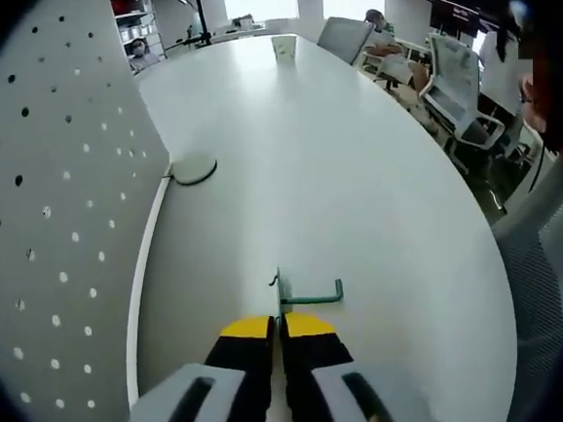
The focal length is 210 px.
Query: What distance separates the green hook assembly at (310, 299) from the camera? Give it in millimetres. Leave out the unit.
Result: 122
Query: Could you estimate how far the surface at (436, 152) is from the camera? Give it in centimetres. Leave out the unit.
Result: 21.4
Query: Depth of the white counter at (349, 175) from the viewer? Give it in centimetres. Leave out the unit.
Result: 18.9
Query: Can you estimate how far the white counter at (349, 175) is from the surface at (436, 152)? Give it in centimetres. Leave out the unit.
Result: 15.6
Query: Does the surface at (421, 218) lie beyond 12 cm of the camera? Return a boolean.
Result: True
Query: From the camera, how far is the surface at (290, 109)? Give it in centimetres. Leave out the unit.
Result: 27.5
